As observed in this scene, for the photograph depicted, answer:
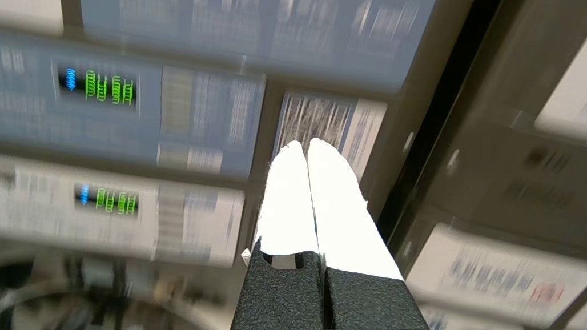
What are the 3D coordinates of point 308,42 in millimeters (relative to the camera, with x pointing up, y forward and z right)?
(104, 318, 12)

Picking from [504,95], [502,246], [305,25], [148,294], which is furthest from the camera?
[148,294]

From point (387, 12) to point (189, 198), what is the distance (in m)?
0.268

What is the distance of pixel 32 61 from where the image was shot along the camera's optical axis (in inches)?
12.28

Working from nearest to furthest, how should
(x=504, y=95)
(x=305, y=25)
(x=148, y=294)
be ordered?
1. (x=305, y=25)
2. (x=504, y=95)
3. (x=148, y=294)

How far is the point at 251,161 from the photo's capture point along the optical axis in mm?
382

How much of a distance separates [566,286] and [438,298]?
14.4 cm

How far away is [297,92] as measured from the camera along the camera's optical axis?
0.343 meters

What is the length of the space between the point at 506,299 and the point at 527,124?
244 mm

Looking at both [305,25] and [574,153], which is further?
[574,153]

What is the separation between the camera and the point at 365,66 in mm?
335

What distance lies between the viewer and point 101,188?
1.281 feet

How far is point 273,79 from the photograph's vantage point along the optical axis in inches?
13.14

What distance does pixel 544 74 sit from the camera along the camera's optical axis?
331mm

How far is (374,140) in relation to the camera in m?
0.381

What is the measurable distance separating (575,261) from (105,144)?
52.6 centimetres

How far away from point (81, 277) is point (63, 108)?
262mm

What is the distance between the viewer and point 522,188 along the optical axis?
38.7cm

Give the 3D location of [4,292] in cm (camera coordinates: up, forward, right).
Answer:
(-17.9, 50.0, -40.8)

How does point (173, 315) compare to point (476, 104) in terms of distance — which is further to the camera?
point (173, 315)

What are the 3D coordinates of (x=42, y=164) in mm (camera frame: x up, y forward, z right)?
(1, 371, -260)

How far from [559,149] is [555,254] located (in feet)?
0.466

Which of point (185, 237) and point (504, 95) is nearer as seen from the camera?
point (504, 95)
